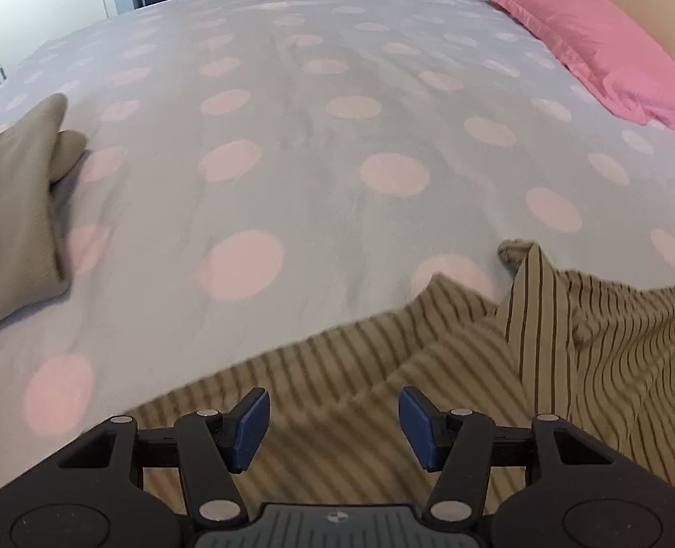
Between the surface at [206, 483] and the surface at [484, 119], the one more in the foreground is the surface at [206, 483].
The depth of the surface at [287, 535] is 5.2 cm.
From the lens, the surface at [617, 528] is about 4.3 cm away.
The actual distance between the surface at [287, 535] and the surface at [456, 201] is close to 36.3 cm.
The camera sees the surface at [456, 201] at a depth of 37.3 cm.
